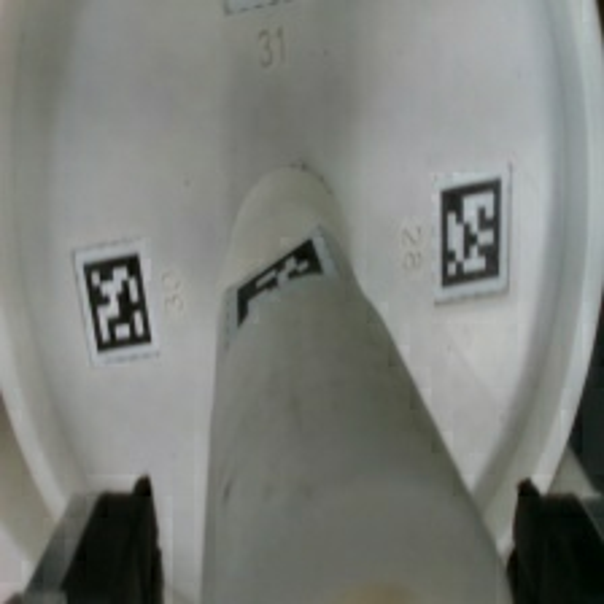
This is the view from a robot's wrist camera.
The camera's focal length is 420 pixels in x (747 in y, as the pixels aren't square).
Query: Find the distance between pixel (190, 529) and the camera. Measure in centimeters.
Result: roughly 17 centimeters
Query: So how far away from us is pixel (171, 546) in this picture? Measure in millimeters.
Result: roughly 173 millimeters
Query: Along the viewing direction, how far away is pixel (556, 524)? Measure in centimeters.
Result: roughly 7 centimeters
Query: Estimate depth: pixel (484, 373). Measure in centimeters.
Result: roughly 16 centimeters
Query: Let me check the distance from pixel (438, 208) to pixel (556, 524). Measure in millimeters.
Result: roughly 82 millimeters
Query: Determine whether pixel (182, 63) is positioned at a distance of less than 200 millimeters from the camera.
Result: yes
